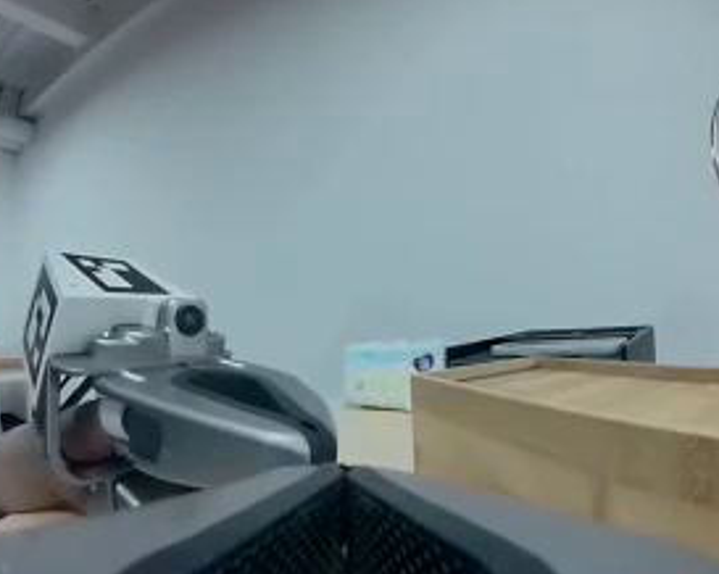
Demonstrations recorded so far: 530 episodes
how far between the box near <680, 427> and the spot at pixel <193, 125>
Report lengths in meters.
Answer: Somewhere around 2.1 m.
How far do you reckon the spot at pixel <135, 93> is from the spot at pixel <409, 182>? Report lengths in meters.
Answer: ~1.9 m
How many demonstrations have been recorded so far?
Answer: So far, 530 episodes have been recorded.
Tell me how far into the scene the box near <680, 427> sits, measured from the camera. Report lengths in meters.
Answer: Estimated at 0.1 m.
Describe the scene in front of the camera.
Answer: A grey gripper with a small camera and a white marker cube is held by a hand on the left. On the right is a light wooden box, with a pale soft-looking package and a dark open container behind it. A plain, pale wall fills most of the background.
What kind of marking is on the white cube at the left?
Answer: Black and white square marker patterns
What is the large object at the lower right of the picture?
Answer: It is a light brown wooden box.
